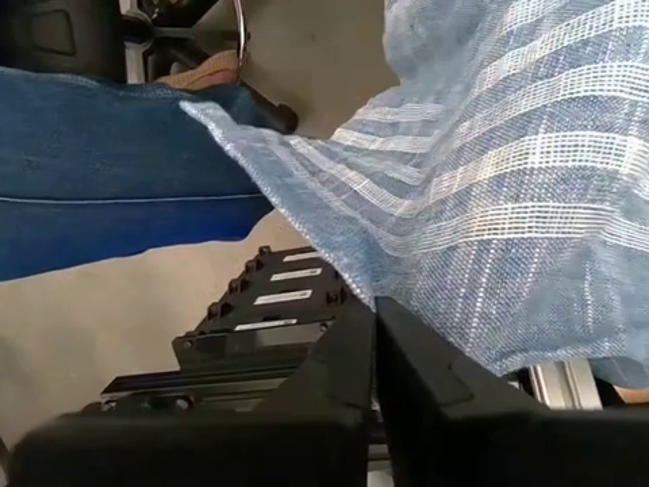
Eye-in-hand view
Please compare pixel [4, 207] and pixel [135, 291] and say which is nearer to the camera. It looks like pixel [4, 207] is nearer.
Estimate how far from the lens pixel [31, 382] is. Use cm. It's 173.5 centimetres away.
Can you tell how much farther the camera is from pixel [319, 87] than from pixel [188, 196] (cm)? 61.6 centimetres.
